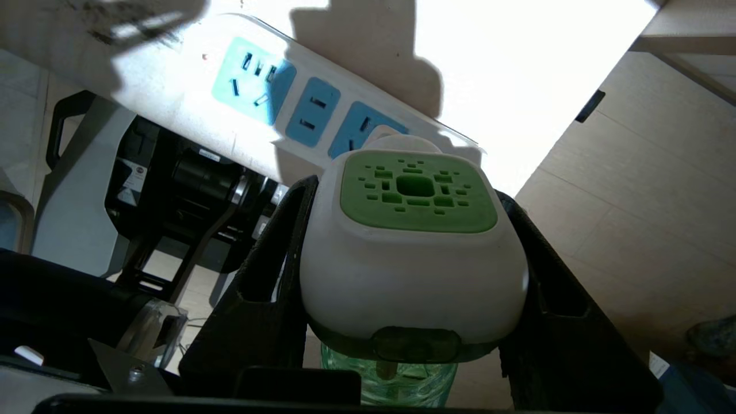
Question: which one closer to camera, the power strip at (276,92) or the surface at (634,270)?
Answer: the power strip at (276,92)

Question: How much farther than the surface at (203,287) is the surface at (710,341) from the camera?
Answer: 27.0 cm

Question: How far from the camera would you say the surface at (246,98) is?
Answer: 21.0 cm

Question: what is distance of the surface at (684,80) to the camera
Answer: 97.7 cm

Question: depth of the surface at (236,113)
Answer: 21.7 cm

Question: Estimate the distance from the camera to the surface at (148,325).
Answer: 38.4 cm

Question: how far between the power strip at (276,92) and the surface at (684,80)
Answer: 120.4 cm

